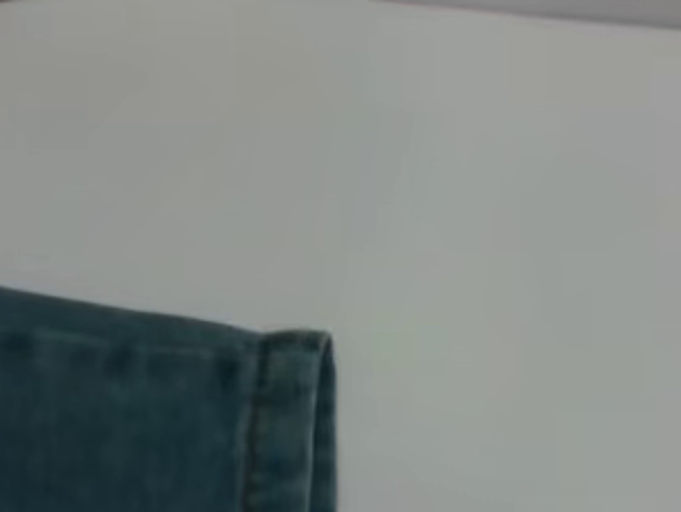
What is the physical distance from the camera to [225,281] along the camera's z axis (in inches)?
15.30

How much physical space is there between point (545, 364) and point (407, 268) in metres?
0.050

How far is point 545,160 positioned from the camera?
42.9 cm

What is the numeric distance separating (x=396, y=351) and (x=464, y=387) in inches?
0.85

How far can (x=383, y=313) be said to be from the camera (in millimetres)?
386

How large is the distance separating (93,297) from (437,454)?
0.347ft

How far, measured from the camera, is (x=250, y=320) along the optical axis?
38.0 cm

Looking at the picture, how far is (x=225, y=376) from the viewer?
0.359 metres

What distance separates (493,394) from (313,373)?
51 mm

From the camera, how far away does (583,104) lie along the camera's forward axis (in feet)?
1.464

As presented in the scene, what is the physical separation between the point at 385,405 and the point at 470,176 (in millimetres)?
91

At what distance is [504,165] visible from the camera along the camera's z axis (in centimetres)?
42.6

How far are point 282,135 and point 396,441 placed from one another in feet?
0.378

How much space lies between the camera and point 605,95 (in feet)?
1.477

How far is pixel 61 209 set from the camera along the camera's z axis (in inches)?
15.79

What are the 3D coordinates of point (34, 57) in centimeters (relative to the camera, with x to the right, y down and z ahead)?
(-9.6, -6.2, 44.1)

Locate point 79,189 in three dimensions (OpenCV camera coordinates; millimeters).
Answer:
(-77, -19, 407)

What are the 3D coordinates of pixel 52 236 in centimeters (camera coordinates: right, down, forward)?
(-8.2, -0.5, 39.5)
